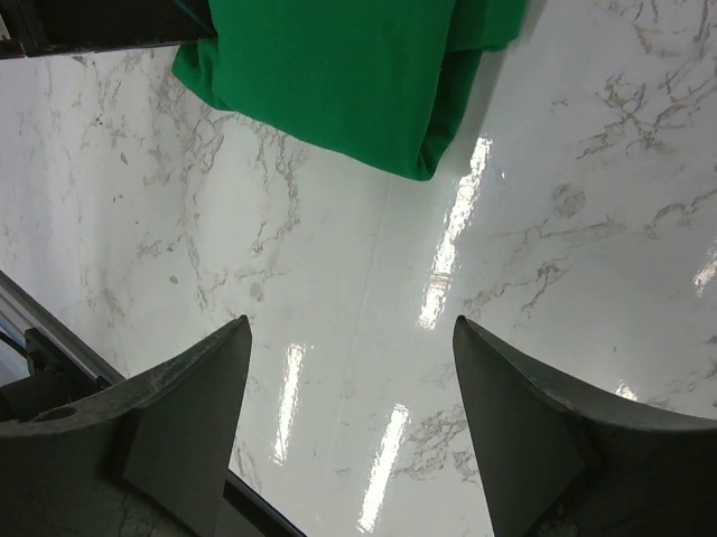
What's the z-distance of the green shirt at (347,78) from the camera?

18 cm.

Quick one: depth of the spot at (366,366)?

25 cm.

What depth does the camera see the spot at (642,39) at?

15 cm.

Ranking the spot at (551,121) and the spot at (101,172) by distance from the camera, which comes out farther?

The spot at (101,172).

